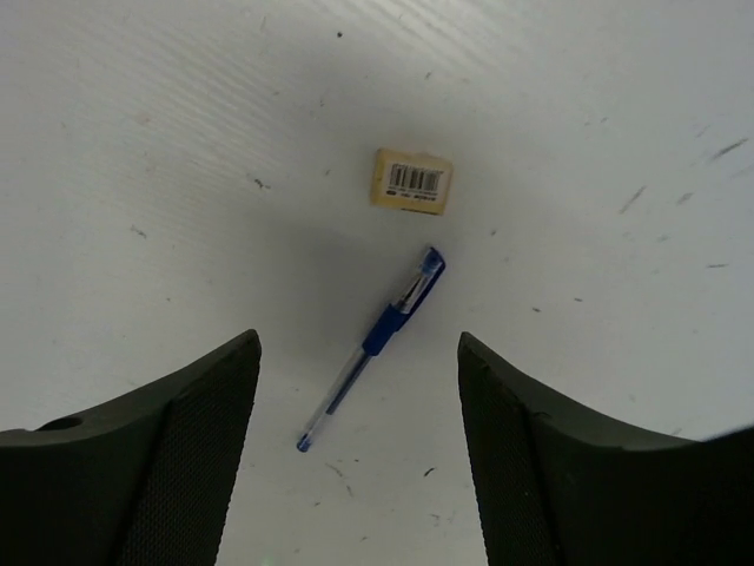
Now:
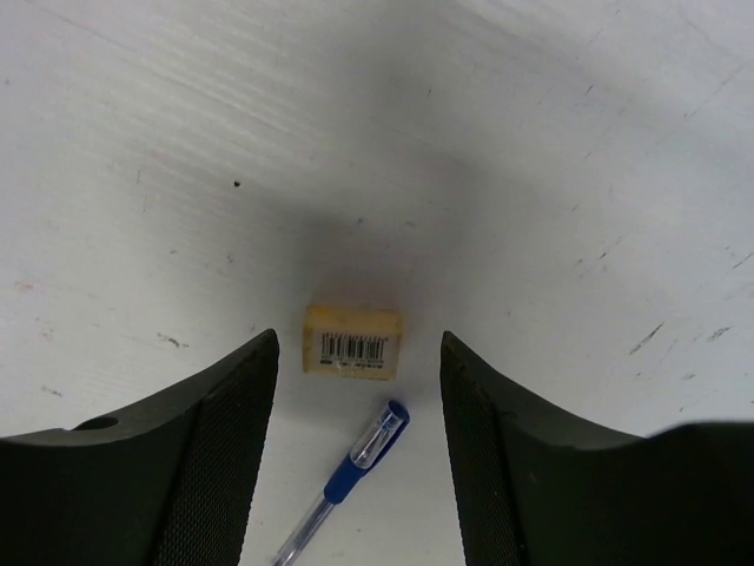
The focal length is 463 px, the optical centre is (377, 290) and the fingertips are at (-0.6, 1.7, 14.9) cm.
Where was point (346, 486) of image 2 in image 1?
[385, 336]
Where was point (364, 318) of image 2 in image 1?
[423, 159]
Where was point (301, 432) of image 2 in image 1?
[352, 278]
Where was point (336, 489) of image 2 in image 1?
[374, 341]
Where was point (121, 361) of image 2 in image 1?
[209, 200]
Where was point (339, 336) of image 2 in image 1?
[406, 167]
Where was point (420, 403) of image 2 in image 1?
[457, 252]
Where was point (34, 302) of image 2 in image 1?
[147, 136]
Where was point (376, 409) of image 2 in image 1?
[421, 251]
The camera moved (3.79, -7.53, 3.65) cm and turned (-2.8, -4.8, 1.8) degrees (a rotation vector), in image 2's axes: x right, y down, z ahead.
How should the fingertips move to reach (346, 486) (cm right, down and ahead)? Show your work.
Match in image 1: (385, 336)
Lens distortion: small
Corrected for the turn = (385, 336) rotated by (2.8, 4.8, -1.8) degrees = (425, 313)
Parallax in y = 313 − 486 = -173 px
Pixels from centre = 313 − 290 = 23 px
Depth = (focal length × move down − pixels from centre × move ahead) ÷ parallax = (463 × (-7.53) − 23 × 3.65) ÷ (-173) = (-3486.39 − 83.95) ÷ (-173) = -3570.34 ÷ (-173) = 20.6 cm
Right of the camera = (x − centre x) × depth ÷ focal length = (346 − 377) × 20.6 ÷ 463 = -1.4 cm
Down from the camera = (y − centre y) × depth ÷ focal length = (486 − 290) × 20.6 ÷ 463 = 8.7 cm
Offset = (right, down, depth) − fingertips = (-1.4, 8.7, 20.6) − (-0.6, 1.7, 14.9) = (-0.8, 7.0, 5.7) cm
Would the fingertips close on that exact spot? no
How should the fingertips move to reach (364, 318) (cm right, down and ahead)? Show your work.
Match in image 1: (423, 159)
Lens distortion: small
Corrected for the turn = (423, 159) rotated by (2.8, 4.8, -1.8) degrees = (459, 130)
Parallax in y = 130 − 318 = -188 px
Pixels from centre = 130 − 290 = -160 px
Depth = (focal length × move down − pixels from centre × move ahead) ÷ parallax = (463 × (-7.53) − (-160) × 3.65) ÷ (-188) = (-3486.39 − (-584)) ÷ (-188) = -2902.39 ÷ (-188) = 15.4 cm
Right of the camera = (x − centre x) × depth ÷ focal length = (364 − 377) × 15.4 ÷ 463 = -0.4 cm
Down from the camera = (y − centre y) × depth ÷ focal length = (318 − 290) × 15.4 ÷ 463 = 0.9 cm
Offset = (right, down, depth) − fingertips = (-0.4, 0.9, 15.4) − (-0.6, 1.7, 14.9) = (0.2, -0.8, 0.5) cm
Would the fingertips close on that exact spot? maybe
